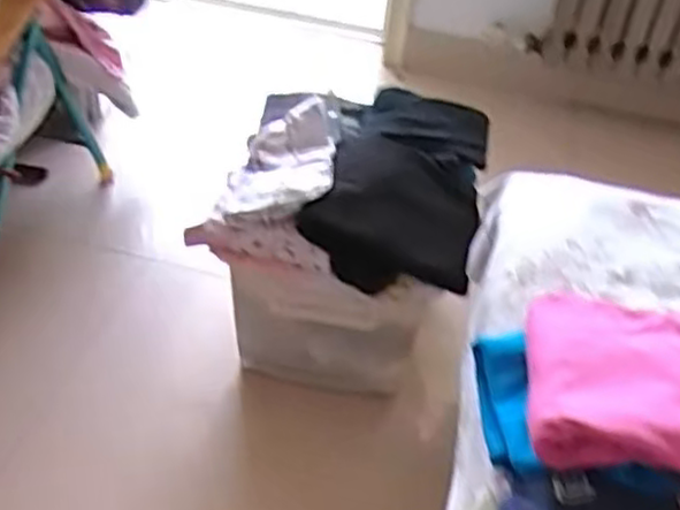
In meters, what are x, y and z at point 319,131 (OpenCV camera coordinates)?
(-0.032, -0.188, 1.242)

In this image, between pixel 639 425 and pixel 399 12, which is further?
pixel 399 12

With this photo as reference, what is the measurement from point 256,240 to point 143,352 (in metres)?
0.665

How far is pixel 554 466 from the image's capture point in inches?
23.96

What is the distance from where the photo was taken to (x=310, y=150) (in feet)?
3.980

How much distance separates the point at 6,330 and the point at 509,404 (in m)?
1.265

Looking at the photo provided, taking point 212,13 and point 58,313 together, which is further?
point 212,13

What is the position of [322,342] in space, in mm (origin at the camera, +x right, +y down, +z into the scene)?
(-26, 133, 1238)

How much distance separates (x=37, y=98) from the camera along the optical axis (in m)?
1.295

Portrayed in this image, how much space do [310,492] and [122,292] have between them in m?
0.563

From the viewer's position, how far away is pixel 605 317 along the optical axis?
2.364 ft

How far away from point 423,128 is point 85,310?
2.673ft

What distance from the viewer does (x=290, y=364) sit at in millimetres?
1310

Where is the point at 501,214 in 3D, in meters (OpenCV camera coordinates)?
(0.214, -0.054, 1.083)

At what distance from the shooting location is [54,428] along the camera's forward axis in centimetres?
167.1

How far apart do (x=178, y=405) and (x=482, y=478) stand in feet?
3.592

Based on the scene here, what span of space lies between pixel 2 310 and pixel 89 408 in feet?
0.865

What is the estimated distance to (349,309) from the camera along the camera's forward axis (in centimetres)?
115.3

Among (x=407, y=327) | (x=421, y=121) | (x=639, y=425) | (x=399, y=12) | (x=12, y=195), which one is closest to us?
(x=639, y=425)

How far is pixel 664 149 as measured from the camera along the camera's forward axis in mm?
2115

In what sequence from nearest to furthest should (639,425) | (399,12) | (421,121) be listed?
(639,425)
(421,121)
(399,12)

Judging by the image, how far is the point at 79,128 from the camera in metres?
1.580

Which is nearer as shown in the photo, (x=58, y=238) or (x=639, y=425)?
(x=639, y=425)
